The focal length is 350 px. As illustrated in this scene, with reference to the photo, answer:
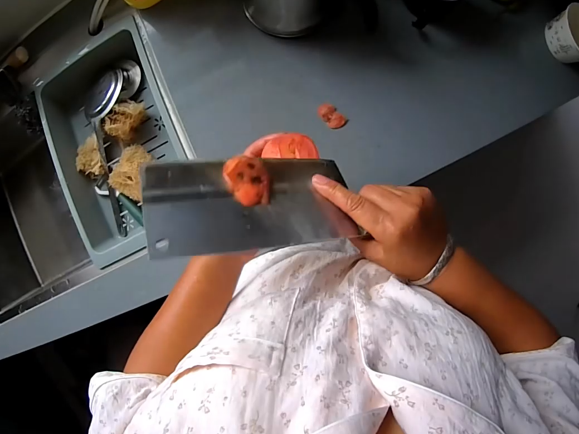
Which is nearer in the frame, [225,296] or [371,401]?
[371,401]

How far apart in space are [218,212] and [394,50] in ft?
1.337

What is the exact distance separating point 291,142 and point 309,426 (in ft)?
0.925

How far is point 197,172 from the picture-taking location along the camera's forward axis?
0.278 metres

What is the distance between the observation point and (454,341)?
0.763 ft

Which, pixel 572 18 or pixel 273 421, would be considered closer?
pixel 273 421

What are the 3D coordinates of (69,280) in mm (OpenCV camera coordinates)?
(-418, 127, 549)

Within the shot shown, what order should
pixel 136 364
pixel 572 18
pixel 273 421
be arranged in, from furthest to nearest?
pixel 572 18 > pixel 136 364 > pixel 273 421

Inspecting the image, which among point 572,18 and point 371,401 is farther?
point 572,18

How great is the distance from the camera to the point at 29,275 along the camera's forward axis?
688 mm

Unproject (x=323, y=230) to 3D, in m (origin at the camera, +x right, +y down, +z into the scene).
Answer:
(0.030, 0.012, 0.295)

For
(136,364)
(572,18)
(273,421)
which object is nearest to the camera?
(273,421)

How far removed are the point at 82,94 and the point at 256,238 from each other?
55.8 cm

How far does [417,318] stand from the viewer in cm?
25.9

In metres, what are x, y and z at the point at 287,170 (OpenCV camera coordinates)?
(-0.002, -0.043, 0.319)

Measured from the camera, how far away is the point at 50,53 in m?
0.521

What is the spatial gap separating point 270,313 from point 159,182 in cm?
13.4

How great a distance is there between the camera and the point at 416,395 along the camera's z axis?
177mm

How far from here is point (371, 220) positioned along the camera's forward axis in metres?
0.290

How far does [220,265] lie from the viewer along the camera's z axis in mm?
380

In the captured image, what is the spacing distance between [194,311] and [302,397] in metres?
0.201

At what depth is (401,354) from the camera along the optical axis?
226 mm

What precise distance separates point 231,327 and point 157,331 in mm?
155
